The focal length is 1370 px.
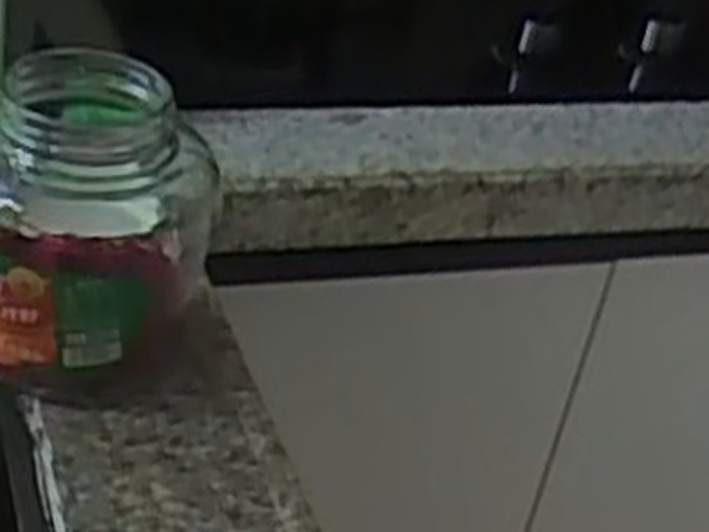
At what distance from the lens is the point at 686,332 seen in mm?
1119

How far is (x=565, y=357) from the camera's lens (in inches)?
42.58

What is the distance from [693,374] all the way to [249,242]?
470mm

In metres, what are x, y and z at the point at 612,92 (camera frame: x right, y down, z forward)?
(0.202, -0.136, 1.095)

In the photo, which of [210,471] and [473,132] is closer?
[210,471]

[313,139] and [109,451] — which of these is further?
[313,139]

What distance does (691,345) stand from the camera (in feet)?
3.712

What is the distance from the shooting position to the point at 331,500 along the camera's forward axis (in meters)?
1.106

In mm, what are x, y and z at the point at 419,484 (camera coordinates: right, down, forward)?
(53, 179, 1128)

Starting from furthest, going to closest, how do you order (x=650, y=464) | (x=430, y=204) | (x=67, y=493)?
(x=650, y=464), (x=430, y=204), (x=67, y=493)

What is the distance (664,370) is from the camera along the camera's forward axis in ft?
3.747

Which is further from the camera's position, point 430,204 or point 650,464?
point 650,464

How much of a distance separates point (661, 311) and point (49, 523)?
63.0 centimetres

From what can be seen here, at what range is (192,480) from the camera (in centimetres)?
60.8

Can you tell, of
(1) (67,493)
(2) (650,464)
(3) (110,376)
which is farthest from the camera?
(2) (650,464)

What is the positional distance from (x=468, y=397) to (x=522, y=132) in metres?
0.218

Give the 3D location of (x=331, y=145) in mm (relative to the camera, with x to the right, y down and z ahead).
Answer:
(-16, -81, 914)

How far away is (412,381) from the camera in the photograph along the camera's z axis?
3.402 ft

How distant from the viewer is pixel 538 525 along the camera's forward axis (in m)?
1.220

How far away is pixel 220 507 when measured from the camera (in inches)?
23.53

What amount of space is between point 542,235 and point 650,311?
0.165 metres

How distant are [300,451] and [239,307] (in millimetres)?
184

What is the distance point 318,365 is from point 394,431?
12.2cm
